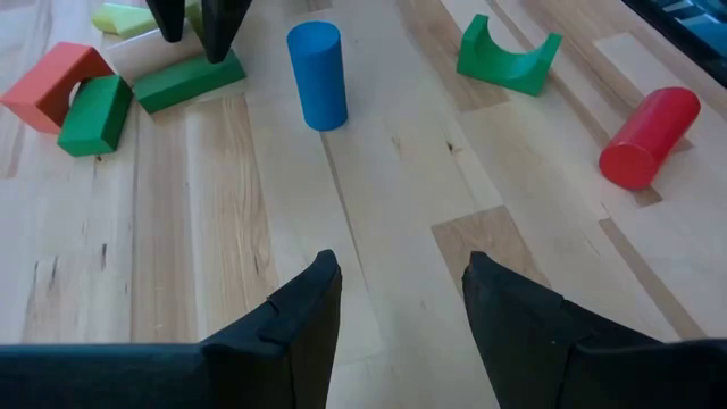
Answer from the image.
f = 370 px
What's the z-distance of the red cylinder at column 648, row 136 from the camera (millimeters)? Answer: 198 millimeters
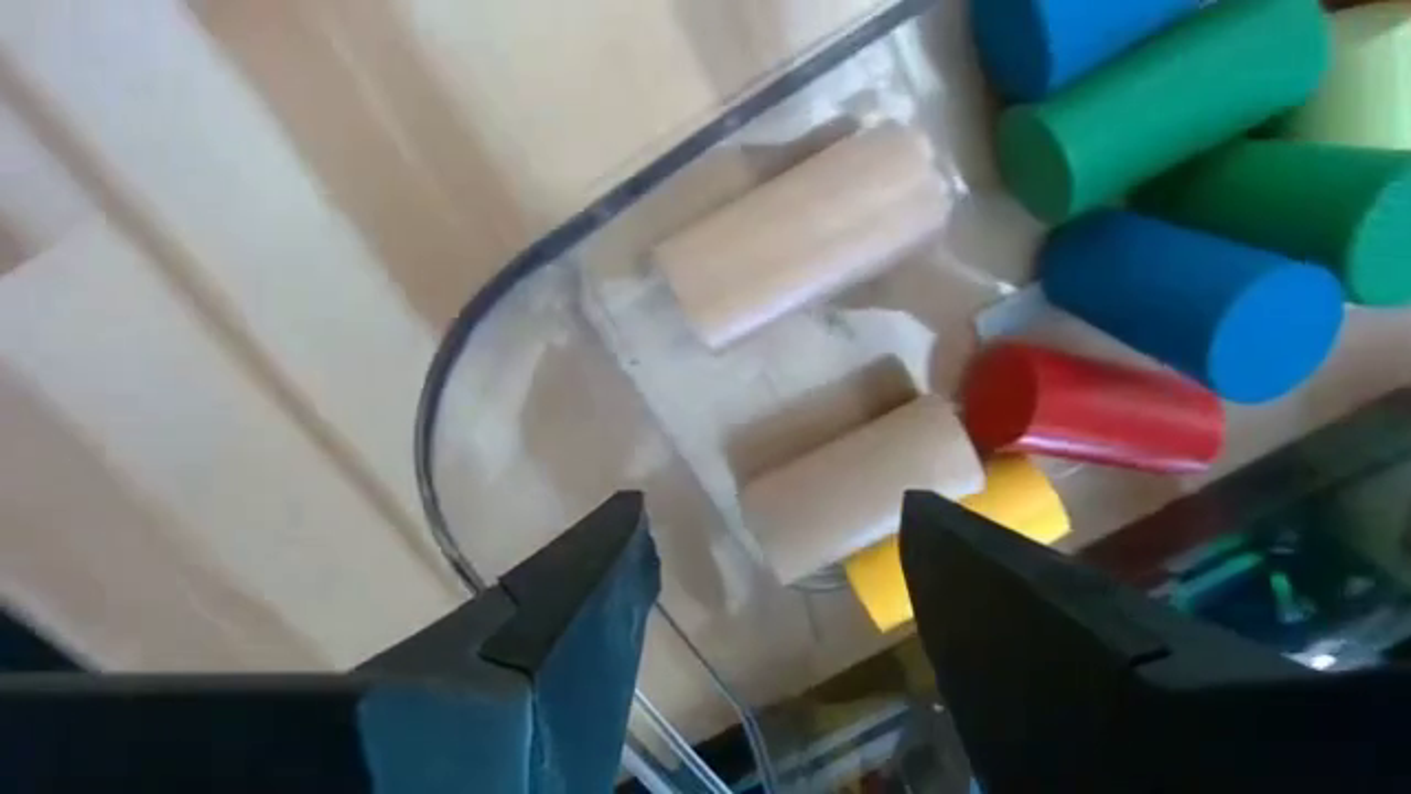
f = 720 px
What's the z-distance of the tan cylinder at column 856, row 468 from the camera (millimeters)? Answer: 199 millimeters
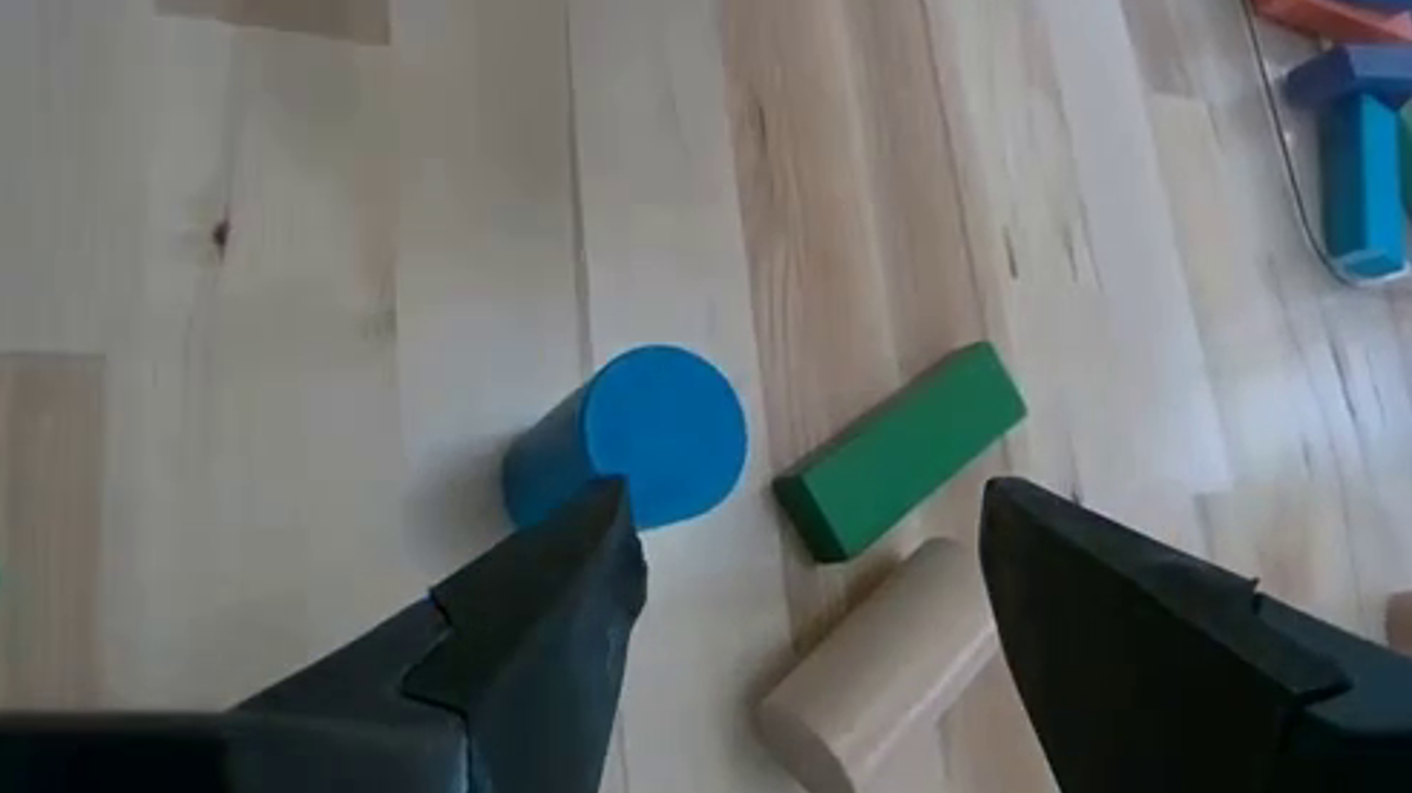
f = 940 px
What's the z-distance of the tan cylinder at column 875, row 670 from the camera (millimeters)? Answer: 202 millimeters
